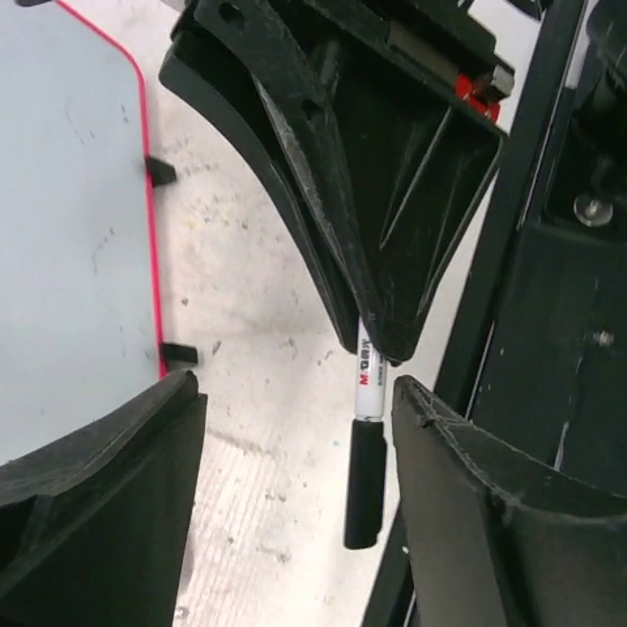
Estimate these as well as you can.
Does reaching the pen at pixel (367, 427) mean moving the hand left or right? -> right
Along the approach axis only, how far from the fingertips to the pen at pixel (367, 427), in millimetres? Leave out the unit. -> 9
